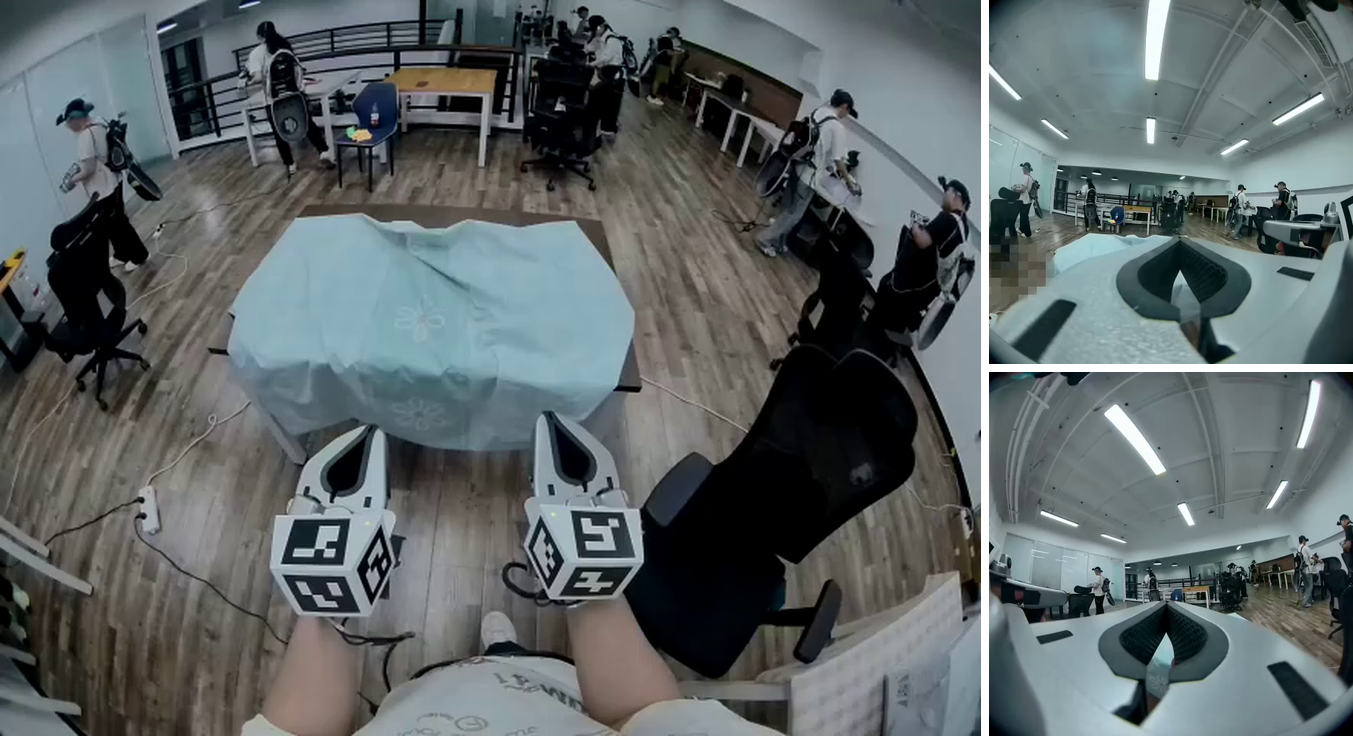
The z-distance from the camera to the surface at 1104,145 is 4.03 m.
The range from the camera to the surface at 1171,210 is 3.70 m.
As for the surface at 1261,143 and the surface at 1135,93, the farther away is the surface at 1261,143.
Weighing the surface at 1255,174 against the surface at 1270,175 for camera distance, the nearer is the surface at 1270,175.
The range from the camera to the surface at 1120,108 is 2.74 m.
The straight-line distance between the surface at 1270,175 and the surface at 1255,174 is 0.61 m.
